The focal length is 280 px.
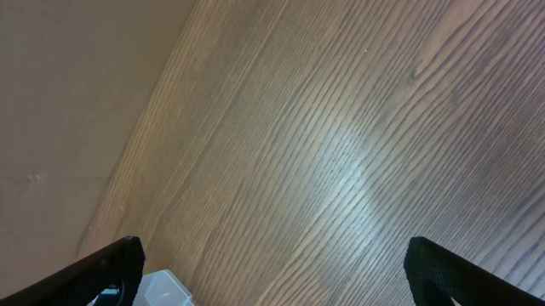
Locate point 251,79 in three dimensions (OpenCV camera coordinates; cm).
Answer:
(-2.8, -10.9, 41.5)

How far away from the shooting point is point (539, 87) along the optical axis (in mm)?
273

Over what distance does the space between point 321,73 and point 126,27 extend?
0.988ft

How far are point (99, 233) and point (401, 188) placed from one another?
56.4 cm

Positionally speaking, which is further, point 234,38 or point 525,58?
point 234,38

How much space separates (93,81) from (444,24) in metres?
0.486

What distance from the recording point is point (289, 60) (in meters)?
0.390

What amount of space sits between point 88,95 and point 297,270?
0.411m

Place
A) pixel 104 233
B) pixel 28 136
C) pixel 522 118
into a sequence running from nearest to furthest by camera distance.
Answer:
pixel 522 118
pixel 28 136
pixel 104 233

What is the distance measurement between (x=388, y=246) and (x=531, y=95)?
21.5 cm

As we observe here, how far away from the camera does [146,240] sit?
49.5cm

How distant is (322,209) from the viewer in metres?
0.361

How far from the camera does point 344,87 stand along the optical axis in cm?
35.5

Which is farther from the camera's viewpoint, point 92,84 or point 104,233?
point 104,233

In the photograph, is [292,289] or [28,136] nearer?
[292,289]

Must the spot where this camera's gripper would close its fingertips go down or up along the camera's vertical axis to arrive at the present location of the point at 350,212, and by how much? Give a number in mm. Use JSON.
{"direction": "down", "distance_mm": 42}

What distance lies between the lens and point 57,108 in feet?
1.334

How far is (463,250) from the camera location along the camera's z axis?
0.293 metres

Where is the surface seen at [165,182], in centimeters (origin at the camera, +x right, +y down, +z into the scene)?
(-18.2, 5.3, 48.1)

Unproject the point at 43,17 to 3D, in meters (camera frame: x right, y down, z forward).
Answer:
(-0.280, -0.166, 0.338)

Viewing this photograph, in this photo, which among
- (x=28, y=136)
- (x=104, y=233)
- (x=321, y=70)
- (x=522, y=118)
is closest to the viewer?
(x=522, y=118)

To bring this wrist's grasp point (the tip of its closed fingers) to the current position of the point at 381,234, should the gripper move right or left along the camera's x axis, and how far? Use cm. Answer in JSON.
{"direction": "right", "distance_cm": 13.3}

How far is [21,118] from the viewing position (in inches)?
14.98

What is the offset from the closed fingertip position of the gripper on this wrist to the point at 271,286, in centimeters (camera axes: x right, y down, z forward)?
(0.2, 15.4, 29.2)

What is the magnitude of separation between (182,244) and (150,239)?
76 mm

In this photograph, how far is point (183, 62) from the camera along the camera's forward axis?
47.5 centimetres

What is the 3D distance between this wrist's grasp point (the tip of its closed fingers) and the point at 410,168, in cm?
27.7
